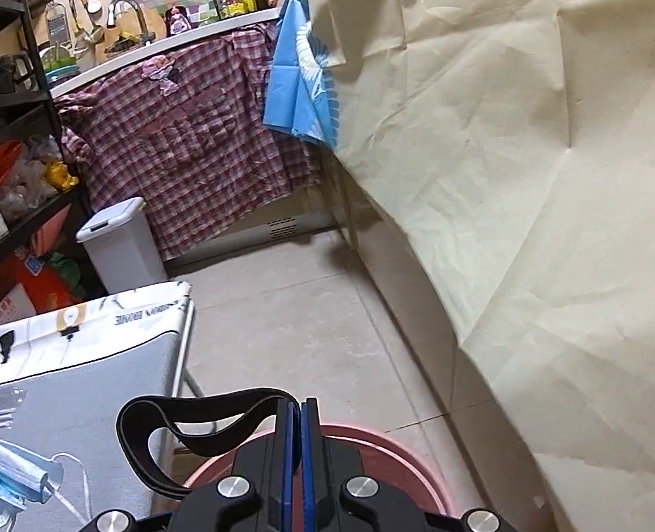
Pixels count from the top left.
**Quick one: depth of the spot at pixel (71, 269)?**
1.101 m

**the depth at the spot at pixel (396, 336)?**
0.867 m

**From the camera, how far is the spot at pixel (97, 248)?**
1.029 m

**Which is farther away in this picture, the spot at pixel (588, 352) or the spot at pixel (102, 454)?**
The spot at pixel (102, 454)

**From the camera, how far is the spot at pixel (601, 327)?**
0.090 m

**How far away from the viewer does the spot at pixel (347, 512) sit?**
0.070 m

**Straight-line distance, the spot at pixel (97, 248) to the spot at pixel (71, 269)?**
0.187 m

**What's the 3D distance the spot at pixel (347, 512) to the spot at pixel (588, 352)?**
0.081 m

